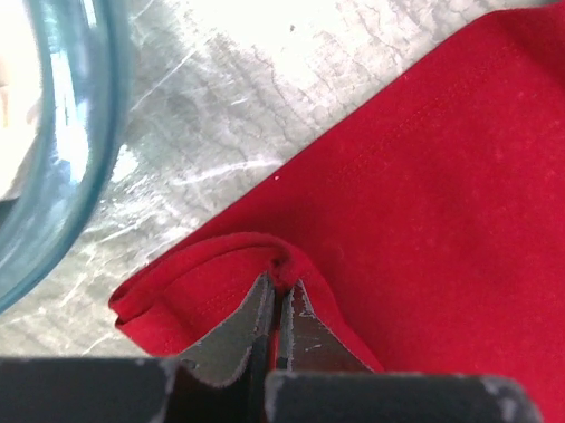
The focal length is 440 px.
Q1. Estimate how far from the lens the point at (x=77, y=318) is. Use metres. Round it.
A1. 0.20 metres

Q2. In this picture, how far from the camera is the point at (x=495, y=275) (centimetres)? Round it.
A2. 21 centimetres

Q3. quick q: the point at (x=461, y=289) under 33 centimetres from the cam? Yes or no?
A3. yes

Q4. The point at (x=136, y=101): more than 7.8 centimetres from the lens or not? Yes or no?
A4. yes

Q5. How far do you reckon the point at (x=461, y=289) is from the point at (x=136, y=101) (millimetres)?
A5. 174 millimetres

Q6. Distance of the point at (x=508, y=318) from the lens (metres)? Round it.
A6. 0.22 metres

